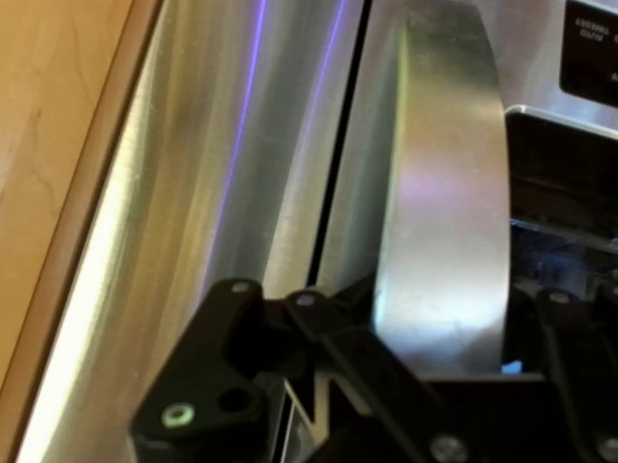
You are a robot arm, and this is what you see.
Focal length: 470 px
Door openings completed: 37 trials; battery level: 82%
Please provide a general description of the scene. The photo shows a close view of a shiny silver appliance with a wide, curved handle, which a black gripper appears to be reaching around. A light brown wooden surface lies along the left side. Part of a dark panel with small lettering is visible in the upper right corner.
What's the camera depth reading for the spot at pixel (49, 243)? Use metres. A rough figure will do. 0.23
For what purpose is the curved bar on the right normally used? It is normally gripped by hand to pull a door open or push it closed.
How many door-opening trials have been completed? 37 trials.
Measure the straight-line distance from the spot at pixel (40, 308) to the spot at pixel (1, 209). Use metres. A rough figure will do. 0.05
How far would I have to move to get from the spot at pixel (580, 420) to the handle seen at (449, 181) in a straight line? Use metres. A rough figure will do. 0.07
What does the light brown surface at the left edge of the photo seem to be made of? Wood, or a wood-like finish.
